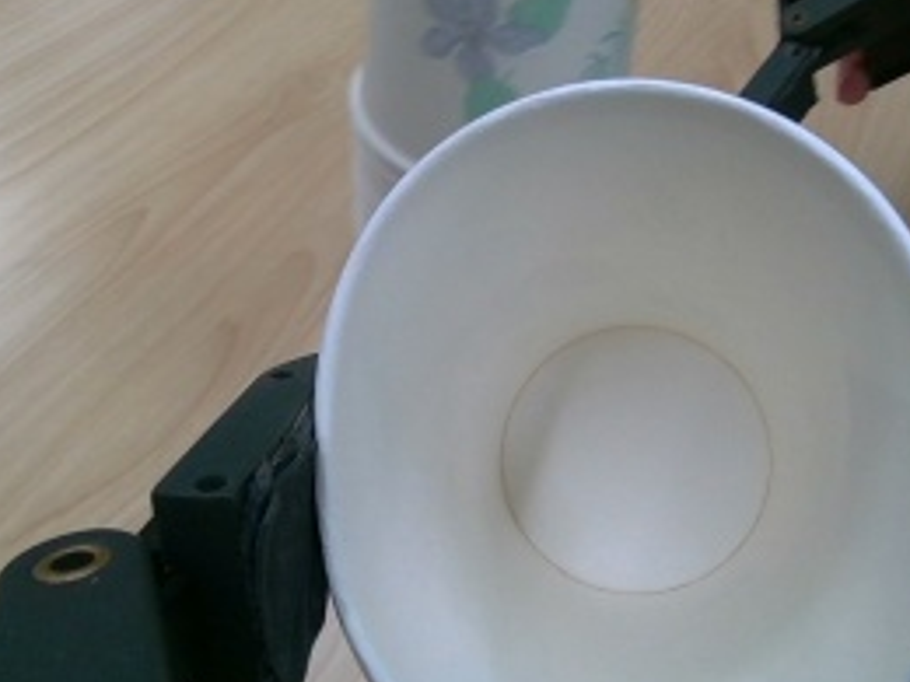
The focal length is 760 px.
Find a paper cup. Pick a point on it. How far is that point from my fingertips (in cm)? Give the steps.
Where the fingertips would meet: at (596, 405), depth: about 11.2 cm
Paper cup: at (484, 36), depth: about 15.5 cm
Ahead = object depth - fingertip depth = 15.5 - 11.2 = 4.3 cm
Right of the fingertips: about -1.9 cm
Down from the fingertips: about -7.5 cm
Total distance = sqrt(ahead^2 + right^2 + down^2) = sqrt(4.3^2 + (-1.9)^2 + (-7.5)^2) = 8.9 cm
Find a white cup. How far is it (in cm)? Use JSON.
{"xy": [649, 421], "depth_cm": 11.8}
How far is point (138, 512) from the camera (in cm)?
22.9
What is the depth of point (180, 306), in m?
0.272
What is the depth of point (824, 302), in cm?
9.3
